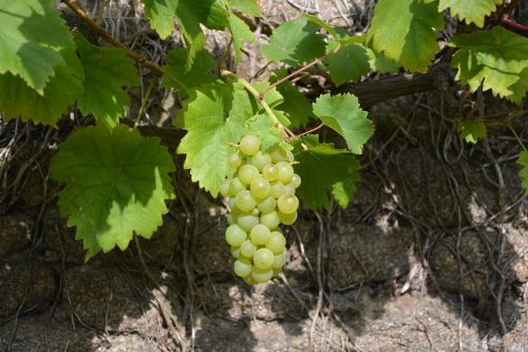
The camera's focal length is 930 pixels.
Check whether the width of the bunch of grapes located at column 260, row 208 is under 10 cm. Answer yes or no. yes
So how far is the grape leaf located at column 112, row 185 from the grape stem located at column 260, row 100, in cm? 17.4
Give me the width of the grape leaf located at column 112, row 185, please. Give it in cm. 12.2
Whats the length of the grape stem located at column 260, row 100
Give it in cm. 10.1
